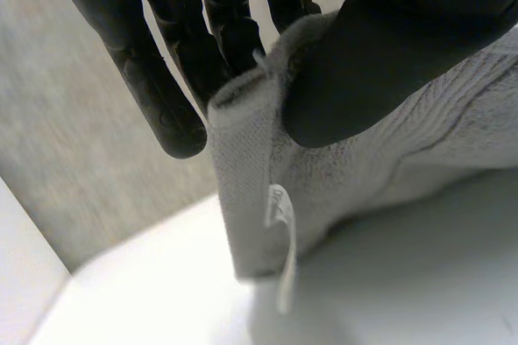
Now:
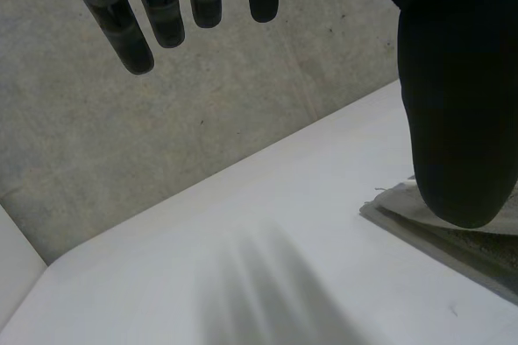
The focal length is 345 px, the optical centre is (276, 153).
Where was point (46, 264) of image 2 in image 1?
[69, 271]
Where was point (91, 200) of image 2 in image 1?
[114, 209]
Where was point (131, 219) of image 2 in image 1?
[153, 228]
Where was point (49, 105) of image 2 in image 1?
[74, 115]
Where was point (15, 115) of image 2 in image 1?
[41, 125]
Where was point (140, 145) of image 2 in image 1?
[162, 155]
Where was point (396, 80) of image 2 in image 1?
hidden
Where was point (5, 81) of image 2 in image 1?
[33, 93]
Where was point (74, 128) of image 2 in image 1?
[98, 138]
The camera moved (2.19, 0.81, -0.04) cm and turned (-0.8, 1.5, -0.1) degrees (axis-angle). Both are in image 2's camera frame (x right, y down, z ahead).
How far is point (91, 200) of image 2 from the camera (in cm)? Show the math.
Match in image 1: (114, 209)
Lens distortion: small
Without the rotation = (114, 209) rotated by (0.8, -1.5, 0.1) degrees = (103, 204)
Disparity in x = 103 - 91 = 12 px
Pixels from centre = 103 - 276 = -173 px
Depth = (focal length * move right - pixels from centre * move ahead) / disparity = (345 * 2.19 - (-173) * (-0.04)) / 12 = (755.55 - 6.92) / 12 = 748.63 / 12 = 62.4 cm
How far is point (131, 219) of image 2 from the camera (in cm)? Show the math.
Match in image 1: (153, 228)
Lens distortion: small
Without the rotation = (153, 228) rotated by (0.8, -1.5, 0.1) degrees = (143, 223)
Disparity in x = 143 - 131 = 12 px
Pixels from centre = 143 - 276 = -133 px
Depth = (focal length * move right - pixels from centre * move ahead) / disparity = (345 * 2.19 - (-133) * (-0.04)) / 12 = (755.55 - 5.32) / 12 = 750.23 / 12 = 62.5 cm
